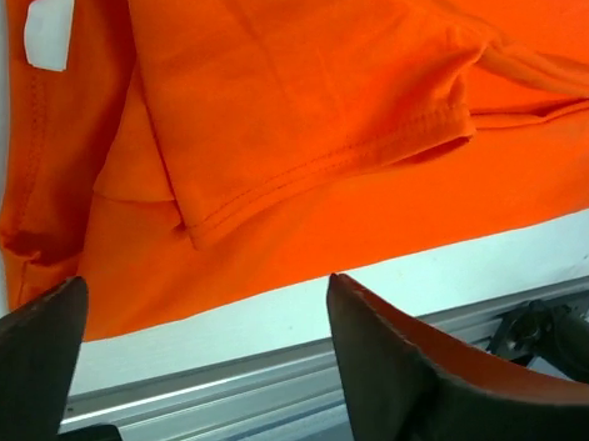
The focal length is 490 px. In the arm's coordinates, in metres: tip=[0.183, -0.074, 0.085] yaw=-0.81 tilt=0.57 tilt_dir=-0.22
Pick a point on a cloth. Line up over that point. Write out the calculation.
Cloth: at (303, 74)
Spot straight below the gripper: (143, 194)
Error right in the picture ≈ 0.075 m
Error up in the picture ≈ 0.037 m
Picture right, in the arm's axes = (cos(yaw), sin(yaw)) = (cos(-0.81), sin(-0.81)) = (0.689, -0.724)
Picture up, in the arm's axes = (-sin(yaw), cos(yaw)) = (0.724, 0.689)
Move = error right × picture right + error up × picture up = 0.075 × (0.689, -0.724) + 0.037 × (0.724, 0.689) = (0.078, -0.029) m
Goal = tip + move = (0.183, -0.074) + (0.078, -0.029) = (0.261, -0.103) m
Distance to move = √(0.078² + (-0.029)²) = 0.083 m
Lined up to begin with (within 0.02 m)? 0.083 ≥ 0.02, so no
